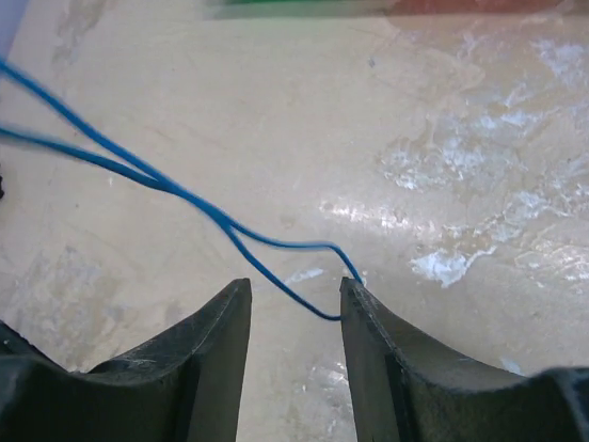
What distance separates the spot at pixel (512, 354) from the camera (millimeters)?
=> ~158 mm
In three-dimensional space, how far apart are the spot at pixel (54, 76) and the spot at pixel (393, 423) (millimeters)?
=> ~473 mm
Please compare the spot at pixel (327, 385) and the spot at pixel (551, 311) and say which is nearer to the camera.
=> the spot at pixel (551, 311)
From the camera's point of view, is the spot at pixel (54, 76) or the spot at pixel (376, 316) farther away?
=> the spot at pixel (54, 76)
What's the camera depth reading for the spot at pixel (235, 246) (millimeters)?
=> ~245 mm
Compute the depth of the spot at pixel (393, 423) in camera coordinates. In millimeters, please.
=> ~70 mm
